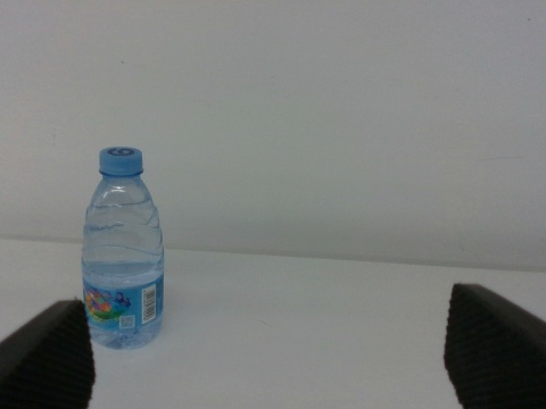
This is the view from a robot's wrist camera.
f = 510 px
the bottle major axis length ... 16.7cm.
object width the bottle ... 6.4cm.
